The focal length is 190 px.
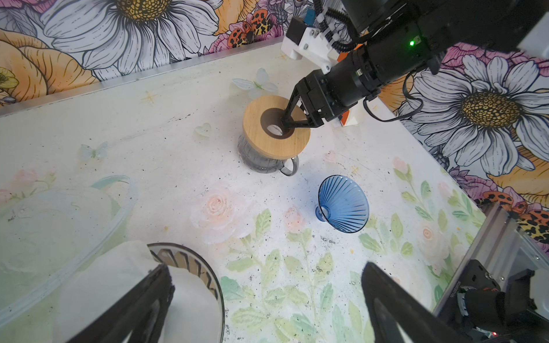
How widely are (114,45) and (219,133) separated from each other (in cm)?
26.4

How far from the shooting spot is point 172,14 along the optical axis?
39.4 centimetres

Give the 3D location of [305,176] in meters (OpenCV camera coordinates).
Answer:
(0.066, 0.010, 0.433)

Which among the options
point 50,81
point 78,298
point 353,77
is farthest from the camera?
point 50,81

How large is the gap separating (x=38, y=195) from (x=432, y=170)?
0.838 meters

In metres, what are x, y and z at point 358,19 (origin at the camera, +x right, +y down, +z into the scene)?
(0.093, -0.157, 0.214)

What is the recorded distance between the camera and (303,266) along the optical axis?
36.1cm

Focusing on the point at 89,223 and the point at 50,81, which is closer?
the point at 89,223

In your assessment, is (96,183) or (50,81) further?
(50,81)

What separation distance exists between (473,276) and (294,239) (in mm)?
401

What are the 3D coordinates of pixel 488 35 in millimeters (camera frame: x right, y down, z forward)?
(176, -105, 165)

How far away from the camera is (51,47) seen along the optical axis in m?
0.322

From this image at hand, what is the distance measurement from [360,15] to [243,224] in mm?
327

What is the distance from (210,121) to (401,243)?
1.575 ft

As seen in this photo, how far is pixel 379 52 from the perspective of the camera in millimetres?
224

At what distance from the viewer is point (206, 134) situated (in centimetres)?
41.0

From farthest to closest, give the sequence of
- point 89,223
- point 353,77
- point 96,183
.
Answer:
1. point 96,183
2. point 89,223
3. point 353,77

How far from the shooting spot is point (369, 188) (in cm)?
46.8

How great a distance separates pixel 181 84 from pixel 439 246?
681 millimetres

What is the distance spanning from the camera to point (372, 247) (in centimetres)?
41.2

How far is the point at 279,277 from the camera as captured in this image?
0.344 meters

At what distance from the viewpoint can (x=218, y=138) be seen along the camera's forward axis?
16.30 inches
